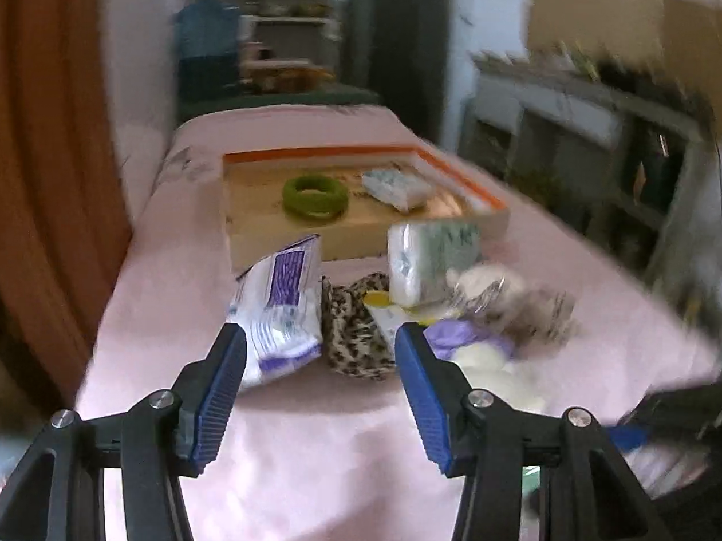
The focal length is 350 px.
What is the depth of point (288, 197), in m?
0.37
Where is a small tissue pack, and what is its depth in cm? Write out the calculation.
Position in the image: (395, 190)
Opposite edges: (365, 171), (426, 203)
Apparent span = √((426 − 365)² + (203 − 171)²) = 69 px
Physical span ≈ 8.2 cm
Distance from the camera = focal length × physical span / apparent span = 350 × 8.2 / 69 = 41.6 cm
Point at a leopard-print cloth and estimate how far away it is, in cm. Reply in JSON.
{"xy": [355, 338], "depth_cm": 19.6}
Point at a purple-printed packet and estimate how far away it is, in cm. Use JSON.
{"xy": [278, 309], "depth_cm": 18.6}
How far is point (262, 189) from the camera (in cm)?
42.8
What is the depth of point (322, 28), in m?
2.26
